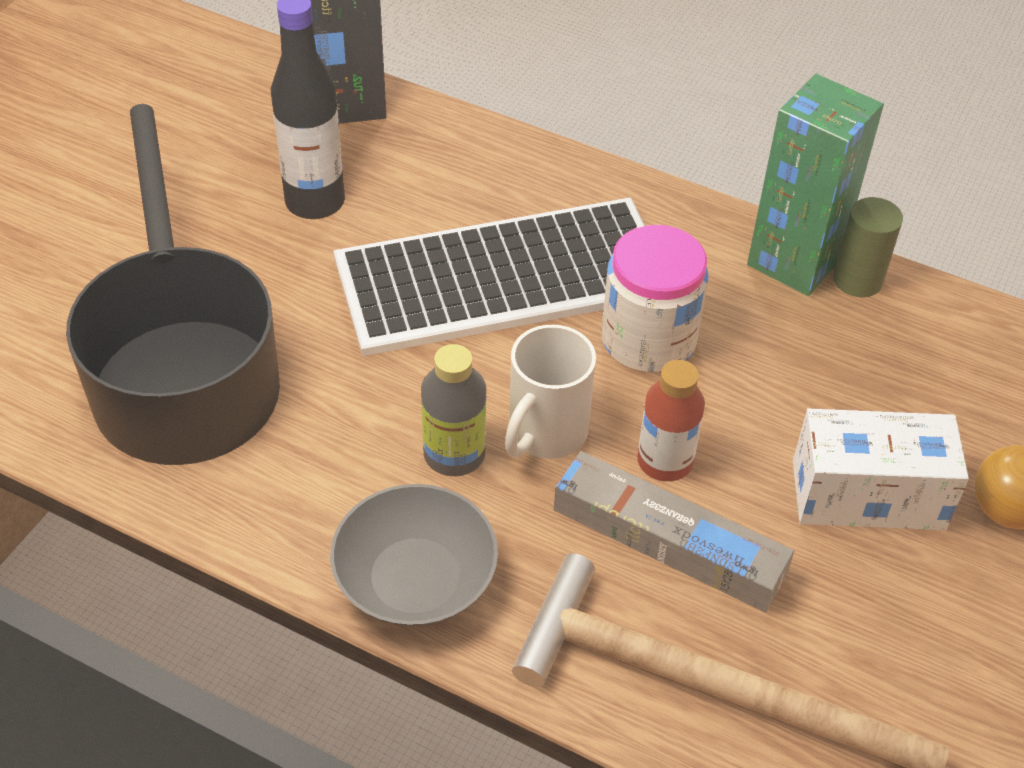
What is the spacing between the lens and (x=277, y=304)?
4.489ft

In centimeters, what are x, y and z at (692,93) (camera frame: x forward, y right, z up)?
(278.2, 34.3, 55.3)

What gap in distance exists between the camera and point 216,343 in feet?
4.363

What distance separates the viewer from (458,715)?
1933 millimetres

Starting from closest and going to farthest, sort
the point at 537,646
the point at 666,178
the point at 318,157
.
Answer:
1. the point at 537,646
2. the point at 318,157
3. the point at 666,178

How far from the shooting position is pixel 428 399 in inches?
46.63

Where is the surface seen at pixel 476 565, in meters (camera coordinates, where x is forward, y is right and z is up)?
(1.168, -0.028, -0.145)

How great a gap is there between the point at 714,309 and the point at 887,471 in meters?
0.275

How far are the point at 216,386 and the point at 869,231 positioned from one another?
0.599 metres

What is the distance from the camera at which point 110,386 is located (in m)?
1.176

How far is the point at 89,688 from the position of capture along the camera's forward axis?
932 millimetres

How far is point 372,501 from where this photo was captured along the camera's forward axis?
3.880 feet

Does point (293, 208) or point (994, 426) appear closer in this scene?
point (994, 426)

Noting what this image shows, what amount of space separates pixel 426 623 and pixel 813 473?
0.332 m

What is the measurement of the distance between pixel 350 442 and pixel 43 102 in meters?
0.573

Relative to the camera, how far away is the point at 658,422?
3.912ft
